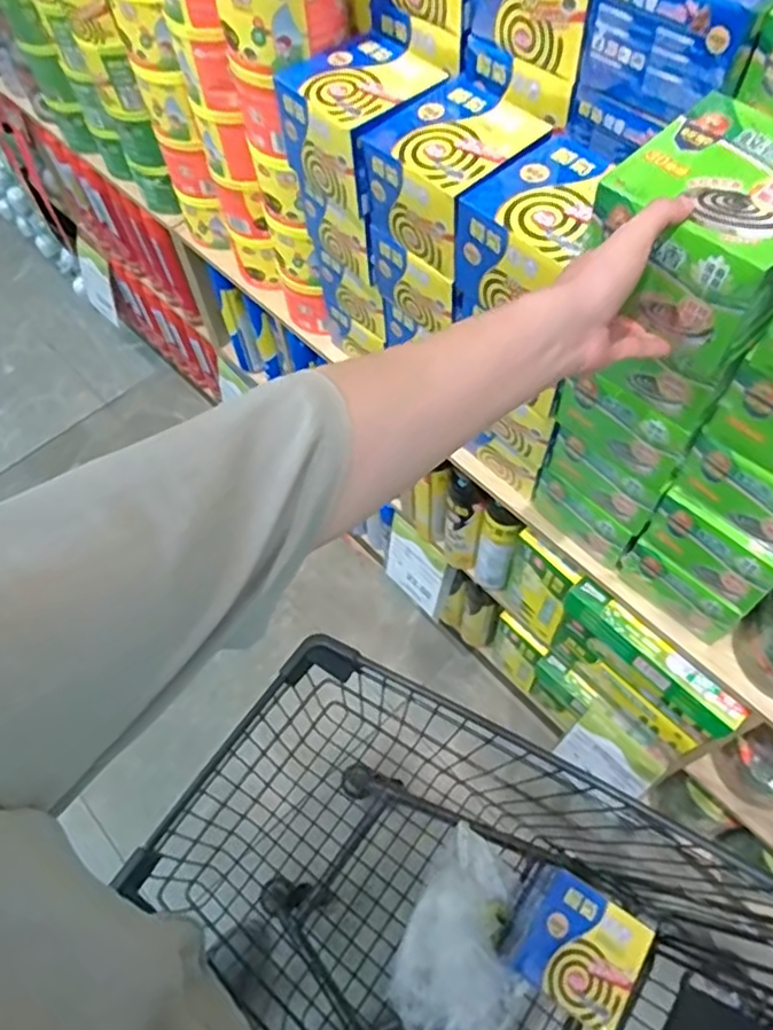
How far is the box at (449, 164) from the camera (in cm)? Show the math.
Edges: (491, 91), (392, 239)
Real size ≈ 18.7 cm
Size in the image = √((491 − 392)² + (239 − 91)²) = 178 px
Focal length ≈ 690 px
Distance = focal length × real size ÷ size in the image = 690 × 18.7 ÷ 178 = 72.5 cm
